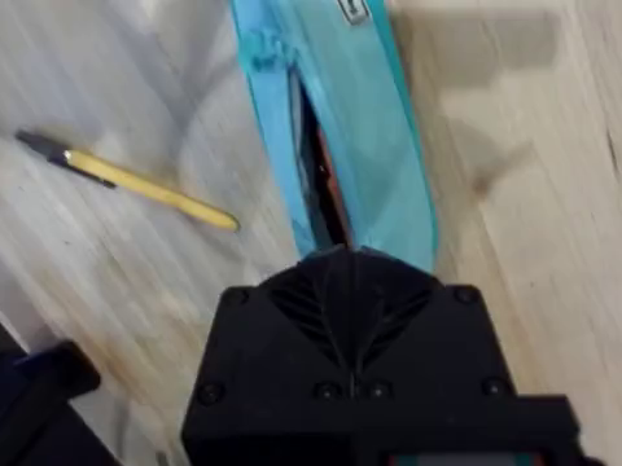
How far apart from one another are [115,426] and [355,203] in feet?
1.03

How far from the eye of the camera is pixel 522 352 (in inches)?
13.85

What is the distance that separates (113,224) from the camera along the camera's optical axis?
1.113ft

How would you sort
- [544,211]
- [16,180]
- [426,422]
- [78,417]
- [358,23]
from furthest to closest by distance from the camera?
[78,417] > [16,180] > [544,211] > [358,23] > [426,422]

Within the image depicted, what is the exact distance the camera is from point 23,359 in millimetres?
386

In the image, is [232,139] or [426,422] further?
[232,139]

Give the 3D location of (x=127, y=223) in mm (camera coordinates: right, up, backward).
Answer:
(-126, 7, -338)

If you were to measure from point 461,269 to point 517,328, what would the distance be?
6.7cm

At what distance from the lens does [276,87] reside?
21.0cm

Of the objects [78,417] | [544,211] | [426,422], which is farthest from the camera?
[78,417]

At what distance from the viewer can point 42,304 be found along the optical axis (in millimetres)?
370

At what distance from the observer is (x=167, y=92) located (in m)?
0.30

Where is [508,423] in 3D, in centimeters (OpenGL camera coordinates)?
(4.2, -4.0, -9.7)

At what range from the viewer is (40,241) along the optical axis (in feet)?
1.15

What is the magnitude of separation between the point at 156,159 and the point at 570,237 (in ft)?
0.93

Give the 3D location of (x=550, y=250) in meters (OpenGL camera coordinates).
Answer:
(0.166, -0.012, -0.318)

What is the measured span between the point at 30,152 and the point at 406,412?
0.31 meters

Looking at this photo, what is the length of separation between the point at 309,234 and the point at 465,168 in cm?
13.2

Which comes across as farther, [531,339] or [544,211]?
[531,339]

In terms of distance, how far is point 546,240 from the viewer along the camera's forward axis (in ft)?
1.04

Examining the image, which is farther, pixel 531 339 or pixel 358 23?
pixel 531 339

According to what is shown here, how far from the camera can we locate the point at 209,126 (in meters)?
0.31

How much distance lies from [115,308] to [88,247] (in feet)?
0.17
